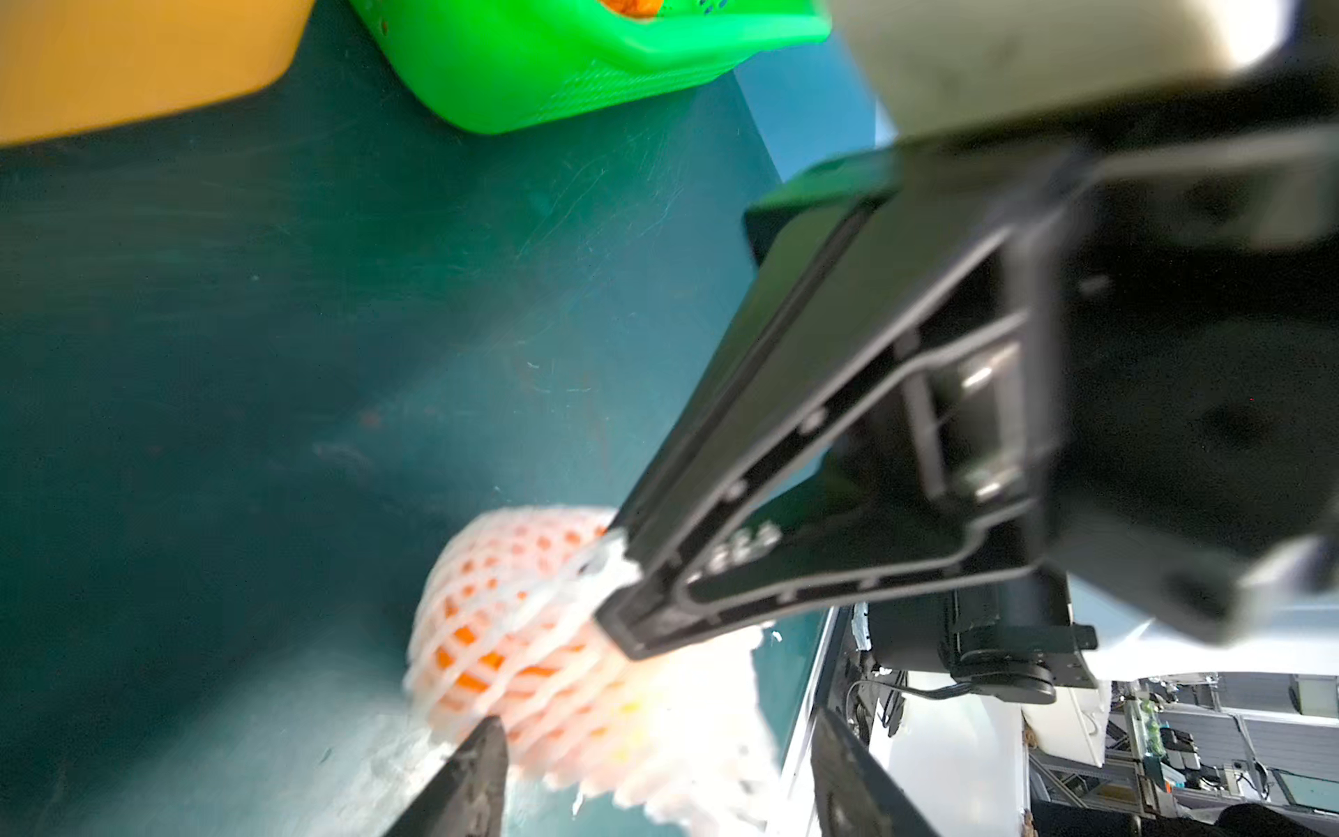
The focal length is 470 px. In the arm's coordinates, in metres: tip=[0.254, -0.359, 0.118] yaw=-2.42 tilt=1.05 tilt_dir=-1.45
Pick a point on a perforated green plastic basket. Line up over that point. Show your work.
Perforated green plastic basket: at (509, 65)
Spot straight below the gripper: (453, 671)
Gap right in the picture ≈ -0.030 m (measured parallel to the ground, though from here the point appears right of the landing spot)
Gap up in the picture ≈ 0.199 m
Picture right, in the arm's axes = (cos(yaw), sin(yaw)) = (cos(-2.42), sin(-2.42)) = (-0.751, -0.661)
Picture up, in the arm's axes = (-sin(yaw), cos(yaw)) = (0.661, -0.751)
Move = gap right · picture right + gap up · picture up = -0.030 · (-0.751, -0.661) + 0.199 · (0.661, -0.751) = (0.154, -0.130) m
Target = tip + move = (0.254, -0.359) + (0.154, -0.130) = (0.408, -0.489) m
Distance to move = √(0.154² + (-0.130)²) = 0.202 m
Lined up before the move (within 0.02 m)? 0.202 ≥ 0.02, so no
